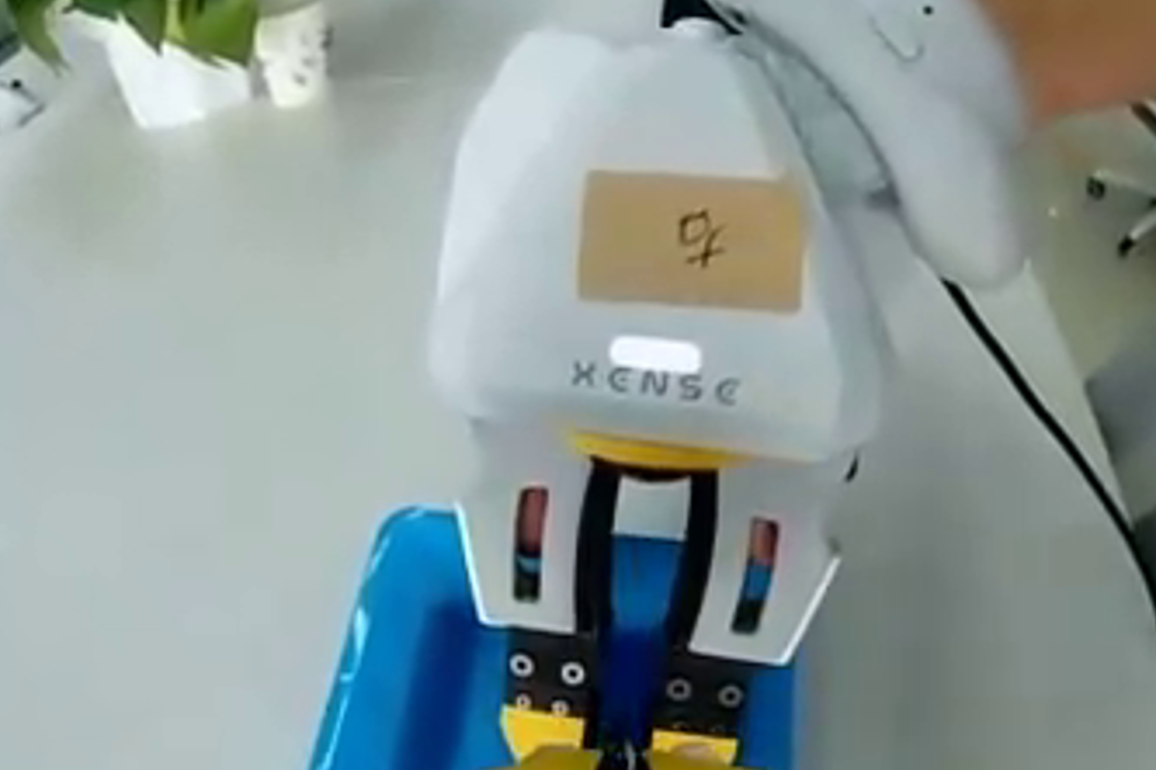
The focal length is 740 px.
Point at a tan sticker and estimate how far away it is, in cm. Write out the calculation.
Location: (709, 244)
Edge pixels: (580, 233), (802, 248)
Apparent size = sqrt((802 - 580)**2 + (248 - 233)**2) = 223 px
Real size ~ 2.5 cm
Depth = focal length * real size / apparent size = 740 * 2.5 / 223 = 8.3 cm
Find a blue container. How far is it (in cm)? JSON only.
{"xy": [407, 730], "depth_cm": 21.0}
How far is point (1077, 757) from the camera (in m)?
0.21
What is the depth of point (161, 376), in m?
0.31
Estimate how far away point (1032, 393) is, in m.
0.33
